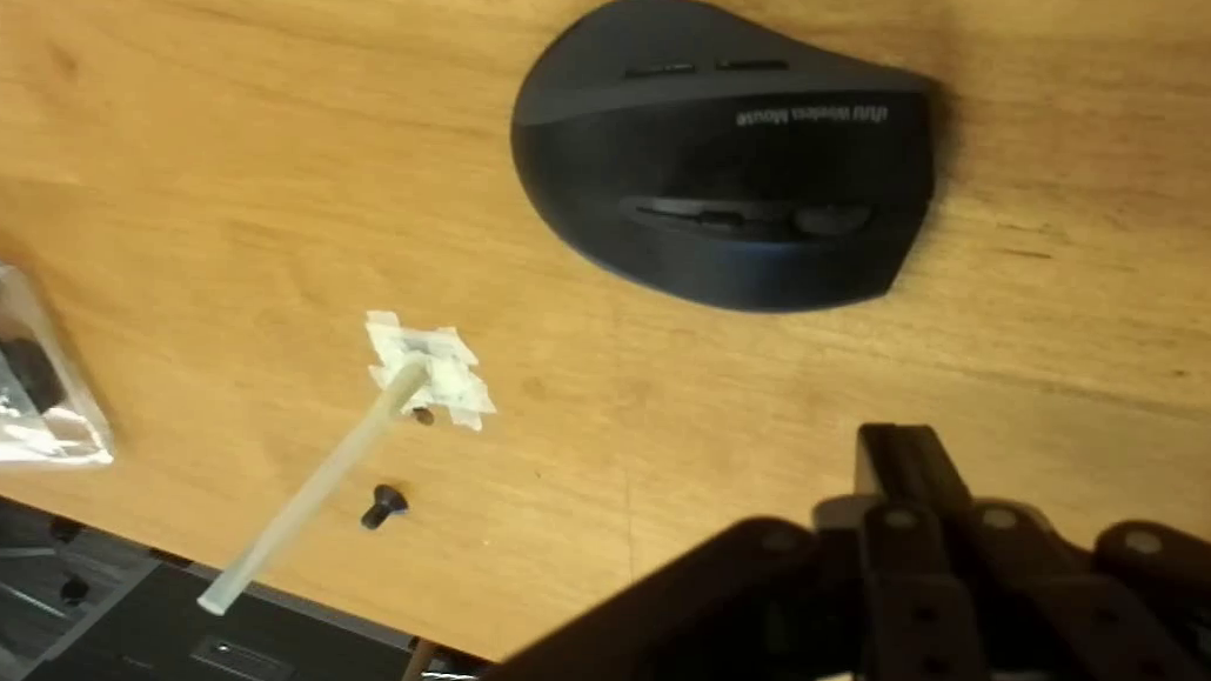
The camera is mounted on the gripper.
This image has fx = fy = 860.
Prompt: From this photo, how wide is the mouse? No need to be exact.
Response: About 6 cm

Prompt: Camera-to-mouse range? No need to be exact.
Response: About 17 cm

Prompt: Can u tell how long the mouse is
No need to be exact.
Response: About 10 cm

